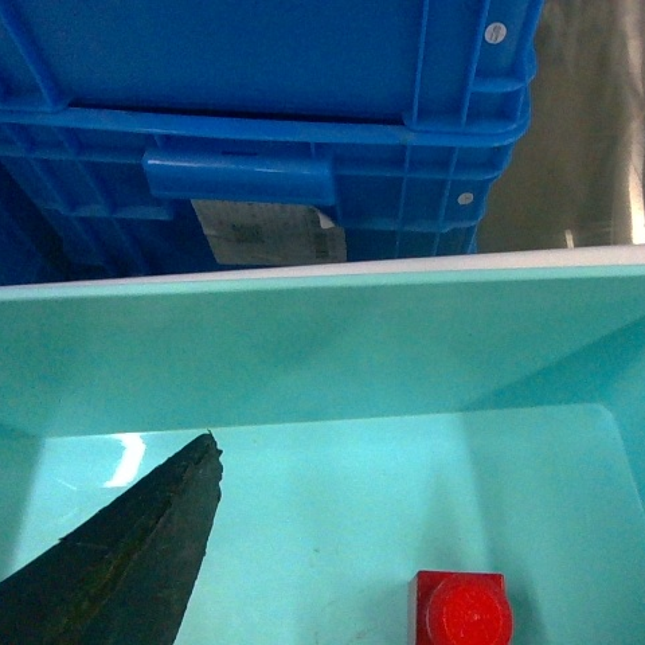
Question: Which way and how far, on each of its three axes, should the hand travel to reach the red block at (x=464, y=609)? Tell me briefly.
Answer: It needs 0.012 m to the right, 0.079 m down and 0.021 m forward.

